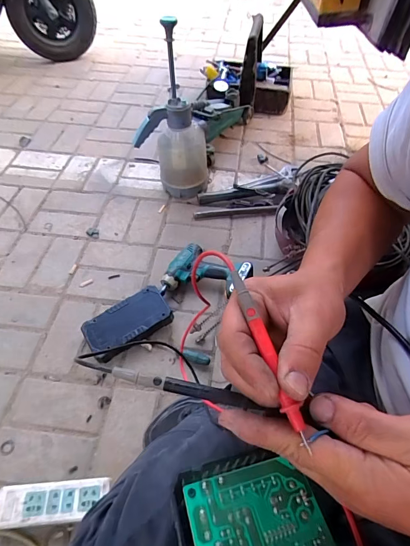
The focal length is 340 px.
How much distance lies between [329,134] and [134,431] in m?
1.256

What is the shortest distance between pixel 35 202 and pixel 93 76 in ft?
2.731

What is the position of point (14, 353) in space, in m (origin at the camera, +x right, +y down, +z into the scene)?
(-0.426, 0.180, 0.760)

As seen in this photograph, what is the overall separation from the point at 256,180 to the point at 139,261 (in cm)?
49.5

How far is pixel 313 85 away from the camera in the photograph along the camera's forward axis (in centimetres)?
156.1

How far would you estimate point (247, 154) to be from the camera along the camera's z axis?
124.4 centimetres

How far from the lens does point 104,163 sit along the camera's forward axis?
1.180 metres

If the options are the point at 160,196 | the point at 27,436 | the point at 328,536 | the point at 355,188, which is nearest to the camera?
the point at 328,536

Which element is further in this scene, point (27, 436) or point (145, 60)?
point (145, 60)

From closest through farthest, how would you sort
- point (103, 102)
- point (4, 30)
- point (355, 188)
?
1. point (355, 188)
2. point (103, 102)
3. point (4, 30)

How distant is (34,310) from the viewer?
825 millimetres

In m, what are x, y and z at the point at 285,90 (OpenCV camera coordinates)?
(0.336, -0.759, 1.412)

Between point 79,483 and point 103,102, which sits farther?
point 103,102

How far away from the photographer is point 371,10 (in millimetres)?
1076

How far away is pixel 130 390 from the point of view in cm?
70.9

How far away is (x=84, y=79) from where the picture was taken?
5.078 feet

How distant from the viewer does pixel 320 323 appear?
0.208 metres

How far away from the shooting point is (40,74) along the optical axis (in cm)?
152.3

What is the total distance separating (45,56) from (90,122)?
0.595 meters

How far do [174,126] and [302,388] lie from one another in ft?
2.917

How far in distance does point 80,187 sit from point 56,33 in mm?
999

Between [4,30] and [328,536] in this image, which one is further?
[4,30]

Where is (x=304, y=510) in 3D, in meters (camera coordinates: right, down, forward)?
(0.066, 0.158, 0.226)
